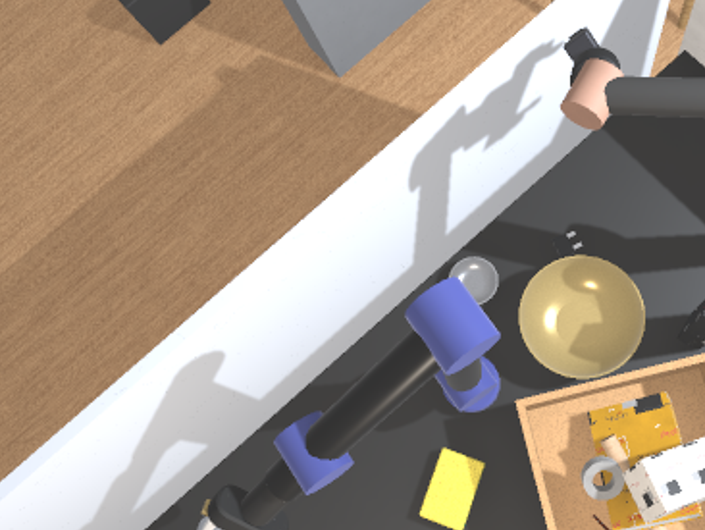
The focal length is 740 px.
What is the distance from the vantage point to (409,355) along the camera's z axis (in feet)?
2.507

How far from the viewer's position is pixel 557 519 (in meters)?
1.090

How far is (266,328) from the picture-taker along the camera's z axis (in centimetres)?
114.2

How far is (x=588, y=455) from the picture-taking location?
1.101 meters

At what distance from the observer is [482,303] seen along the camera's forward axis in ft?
3.875

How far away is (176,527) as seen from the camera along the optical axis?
1.246m

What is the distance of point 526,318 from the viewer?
114.1cm
